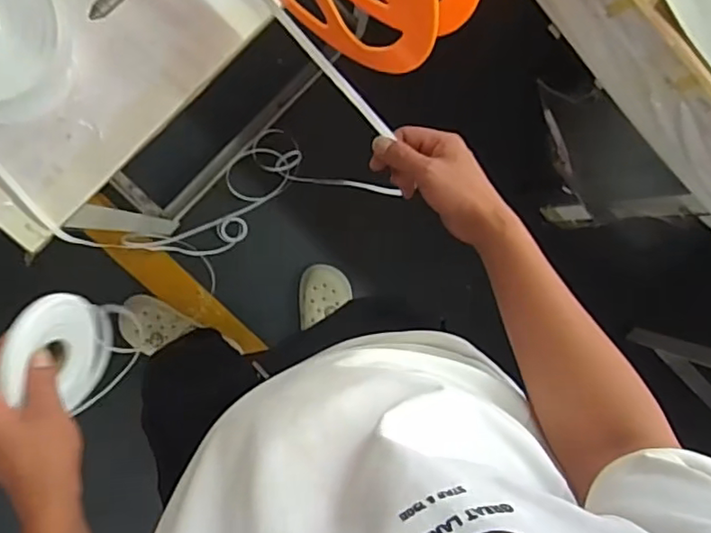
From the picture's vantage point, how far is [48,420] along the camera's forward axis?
46.4cm

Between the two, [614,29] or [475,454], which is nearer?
[475,454]

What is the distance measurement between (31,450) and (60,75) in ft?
1.12

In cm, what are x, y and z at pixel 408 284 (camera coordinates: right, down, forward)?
(9.5, 3.4, 105.6)

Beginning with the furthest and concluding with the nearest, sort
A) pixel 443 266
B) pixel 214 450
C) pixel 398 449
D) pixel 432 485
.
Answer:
pixel 443 266 → pixel 214 450 → pixel 398 449 → pixel 432 485

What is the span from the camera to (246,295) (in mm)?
1477

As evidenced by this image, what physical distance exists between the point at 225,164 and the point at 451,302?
0.56 m

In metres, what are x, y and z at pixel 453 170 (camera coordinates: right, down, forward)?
(0.083, -0.080, 0.504)

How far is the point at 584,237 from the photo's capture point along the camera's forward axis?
1476 millimetres

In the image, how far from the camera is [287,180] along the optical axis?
125.6 cm

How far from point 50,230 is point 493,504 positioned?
1.806ft

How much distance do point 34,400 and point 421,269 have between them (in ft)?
2.25

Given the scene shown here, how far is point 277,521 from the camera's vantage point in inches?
11.66

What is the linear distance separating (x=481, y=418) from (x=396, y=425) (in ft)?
0.29

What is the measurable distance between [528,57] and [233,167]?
2.275 feet

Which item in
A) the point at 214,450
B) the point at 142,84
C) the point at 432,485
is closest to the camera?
the point at 432,485

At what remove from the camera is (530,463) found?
0.39 m

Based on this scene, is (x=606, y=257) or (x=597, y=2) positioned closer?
(x=597, y=2)

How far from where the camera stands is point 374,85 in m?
1.70

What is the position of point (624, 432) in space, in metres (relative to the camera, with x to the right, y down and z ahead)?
(0.188, 0.117, 0.403)

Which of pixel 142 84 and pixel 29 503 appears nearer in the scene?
pixel 29 503

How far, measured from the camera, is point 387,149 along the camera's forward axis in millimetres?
527

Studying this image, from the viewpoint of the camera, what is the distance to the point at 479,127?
1532mm
